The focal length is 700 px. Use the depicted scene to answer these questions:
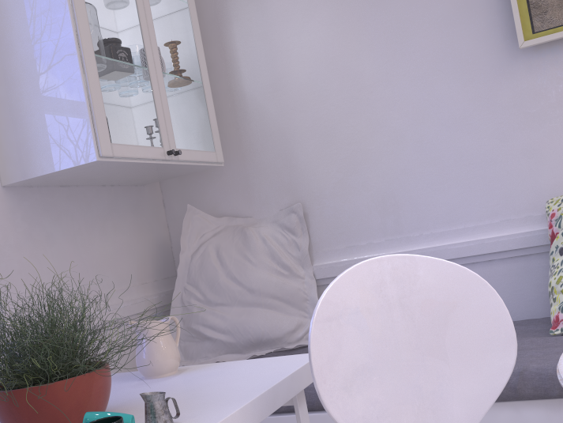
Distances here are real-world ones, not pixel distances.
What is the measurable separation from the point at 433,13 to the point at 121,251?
4.83 feet

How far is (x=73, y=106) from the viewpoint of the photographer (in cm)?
208

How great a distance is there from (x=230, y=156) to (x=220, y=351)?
82 cm

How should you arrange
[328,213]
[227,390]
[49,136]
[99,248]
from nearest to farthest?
[227,390] < [49,136] < [99,248] < [328,213]

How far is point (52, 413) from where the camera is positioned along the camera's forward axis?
1.27 m

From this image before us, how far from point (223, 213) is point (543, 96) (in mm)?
1312

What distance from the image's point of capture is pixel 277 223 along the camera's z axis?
112 inches

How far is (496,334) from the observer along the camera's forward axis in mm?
1388

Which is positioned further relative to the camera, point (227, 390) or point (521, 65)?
point (521, 65)

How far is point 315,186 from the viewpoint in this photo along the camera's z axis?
2.80 m

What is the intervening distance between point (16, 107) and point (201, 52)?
2.85 ft

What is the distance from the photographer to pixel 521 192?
2513mm

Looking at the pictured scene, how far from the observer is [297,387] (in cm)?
153

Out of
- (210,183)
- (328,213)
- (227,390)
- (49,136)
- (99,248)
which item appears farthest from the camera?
(210,183)

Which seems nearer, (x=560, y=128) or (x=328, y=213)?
(x=560, y=128)

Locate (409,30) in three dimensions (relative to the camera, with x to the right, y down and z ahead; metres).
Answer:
(0.47, -0.67, 2.64)

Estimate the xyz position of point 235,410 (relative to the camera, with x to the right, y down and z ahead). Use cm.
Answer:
(-8, 36, 126)

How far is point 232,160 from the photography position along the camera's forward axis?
2940mm

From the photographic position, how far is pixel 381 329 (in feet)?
4.47

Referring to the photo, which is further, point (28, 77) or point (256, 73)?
point (256, 73)

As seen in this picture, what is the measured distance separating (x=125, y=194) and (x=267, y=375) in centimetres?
149

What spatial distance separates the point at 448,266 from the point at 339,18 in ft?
5.20

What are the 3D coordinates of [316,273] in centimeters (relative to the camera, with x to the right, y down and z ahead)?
(14, 25, 279)
